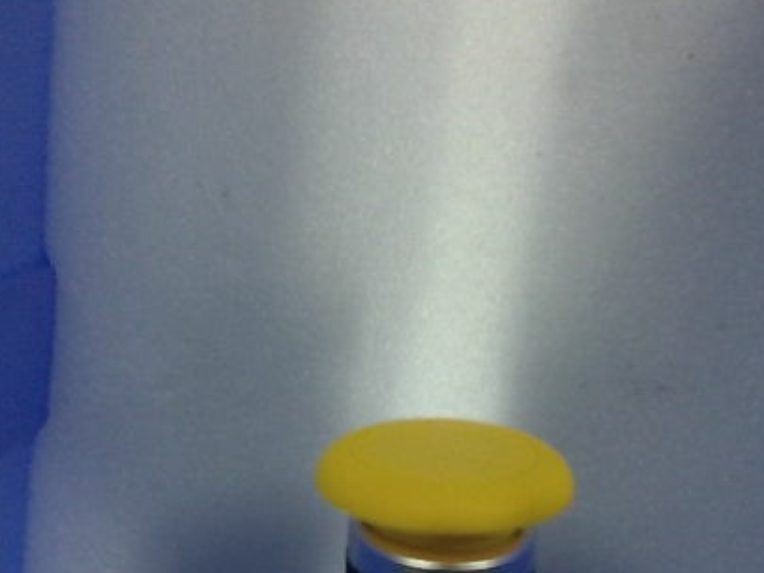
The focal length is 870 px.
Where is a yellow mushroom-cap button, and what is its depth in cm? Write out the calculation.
Location: (429, 476)
Opposite edges: (317, 477), (572, 477)
Span in the image = 572 - 317 = 255 px
Real span ≈ 4.5 cm
Depth = focal length × real span / span in the image = 870 × 4.5 / 255 = 15.4 cm
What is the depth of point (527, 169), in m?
0.171
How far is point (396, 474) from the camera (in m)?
0.142
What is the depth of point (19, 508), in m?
0.180
